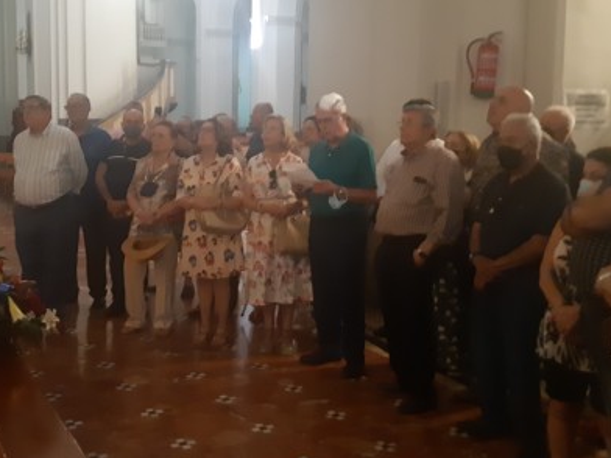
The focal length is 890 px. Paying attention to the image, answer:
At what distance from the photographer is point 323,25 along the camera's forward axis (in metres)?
7.24

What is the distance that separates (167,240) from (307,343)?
119 cm

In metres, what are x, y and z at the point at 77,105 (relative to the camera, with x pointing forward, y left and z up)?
(6.53, 1.72, 0.93)

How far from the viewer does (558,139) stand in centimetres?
504

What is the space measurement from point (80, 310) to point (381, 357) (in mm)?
2461

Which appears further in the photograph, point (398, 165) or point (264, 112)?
point (264, 112)

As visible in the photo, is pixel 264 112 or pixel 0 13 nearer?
pixel 264 112

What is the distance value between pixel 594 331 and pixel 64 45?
1211 cm

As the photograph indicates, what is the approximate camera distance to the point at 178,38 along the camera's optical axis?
2331 centimetres

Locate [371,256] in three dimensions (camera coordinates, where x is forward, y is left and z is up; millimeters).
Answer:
(6495, -477, -196)

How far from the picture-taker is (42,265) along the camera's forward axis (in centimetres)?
625

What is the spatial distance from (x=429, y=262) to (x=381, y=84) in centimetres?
233

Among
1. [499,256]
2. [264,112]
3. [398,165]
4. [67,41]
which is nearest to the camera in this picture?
[499,256]

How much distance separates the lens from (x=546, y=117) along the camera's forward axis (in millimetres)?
5047

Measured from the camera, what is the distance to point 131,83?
14388 millimetres

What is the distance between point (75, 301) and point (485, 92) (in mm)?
3384

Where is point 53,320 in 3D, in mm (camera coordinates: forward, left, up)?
(4422, 1274, -463)

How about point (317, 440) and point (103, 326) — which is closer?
point (317, 440)

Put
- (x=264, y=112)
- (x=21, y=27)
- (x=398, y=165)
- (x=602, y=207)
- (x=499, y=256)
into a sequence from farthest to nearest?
(x=21, y=27), (x=264, y=112), (x=398, y=165), (x=499, y=256), (x=602, y=207)

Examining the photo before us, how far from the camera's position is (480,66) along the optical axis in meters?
6.48

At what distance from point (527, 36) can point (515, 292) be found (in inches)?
128

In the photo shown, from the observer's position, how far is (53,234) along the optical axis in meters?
6.16

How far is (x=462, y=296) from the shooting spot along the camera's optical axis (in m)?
4.98
